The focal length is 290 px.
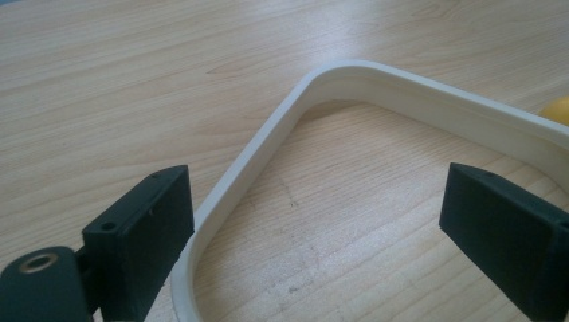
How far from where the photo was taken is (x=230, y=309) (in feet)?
0.435

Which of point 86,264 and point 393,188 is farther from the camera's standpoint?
point 393,188

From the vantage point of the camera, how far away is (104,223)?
6.2 centimetres

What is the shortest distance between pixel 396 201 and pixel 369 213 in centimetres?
1.8

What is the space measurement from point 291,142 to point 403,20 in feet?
0.569

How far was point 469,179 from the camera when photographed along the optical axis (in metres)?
0.084

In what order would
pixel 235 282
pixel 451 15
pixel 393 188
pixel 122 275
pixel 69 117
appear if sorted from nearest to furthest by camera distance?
pixel 122 275, pixel 235 282, pixel 393 188, pixel 69 117, pixel 451 15

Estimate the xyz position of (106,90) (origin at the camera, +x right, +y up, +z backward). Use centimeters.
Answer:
(-13.0, 5.1, -21.0)

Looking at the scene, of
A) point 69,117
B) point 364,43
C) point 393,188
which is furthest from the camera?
point 364,43

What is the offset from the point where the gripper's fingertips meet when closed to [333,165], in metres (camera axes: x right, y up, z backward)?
(0.019, 0.005, -0.063)

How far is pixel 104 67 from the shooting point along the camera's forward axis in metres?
0.223

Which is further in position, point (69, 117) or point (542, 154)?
point (69, 117)

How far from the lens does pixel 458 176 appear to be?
0.288 feet

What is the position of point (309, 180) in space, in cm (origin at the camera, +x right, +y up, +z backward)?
(1.4, -1.1, -17.0)

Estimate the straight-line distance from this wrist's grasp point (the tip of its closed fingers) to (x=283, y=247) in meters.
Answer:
0.052

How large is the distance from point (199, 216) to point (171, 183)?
0.144 feet

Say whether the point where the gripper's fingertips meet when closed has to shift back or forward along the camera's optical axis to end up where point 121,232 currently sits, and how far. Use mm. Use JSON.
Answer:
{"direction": "back", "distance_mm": 54}

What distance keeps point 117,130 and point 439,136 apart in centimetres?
21.0

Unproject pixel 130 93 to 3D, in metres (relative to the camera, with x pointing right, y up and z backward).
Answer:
(-0.111, 0.049, -0.208)

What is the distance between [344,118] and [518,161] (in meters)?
0.110

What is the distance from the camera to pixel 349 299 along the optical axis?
5.32 inches

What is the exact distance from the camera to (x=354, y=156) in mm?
180

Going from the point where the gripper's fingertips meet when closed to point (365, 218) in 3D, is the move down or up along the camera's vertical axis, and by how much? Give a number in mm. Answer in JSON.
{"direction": "down", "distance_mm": 24}

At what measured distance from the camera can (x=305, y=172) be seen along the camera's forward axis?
173 mm

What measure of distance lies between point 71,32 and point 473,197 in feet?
1.027

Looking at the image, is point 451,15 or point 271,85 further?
point 451,15

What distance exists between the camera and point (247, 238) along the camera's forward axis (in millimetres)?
151
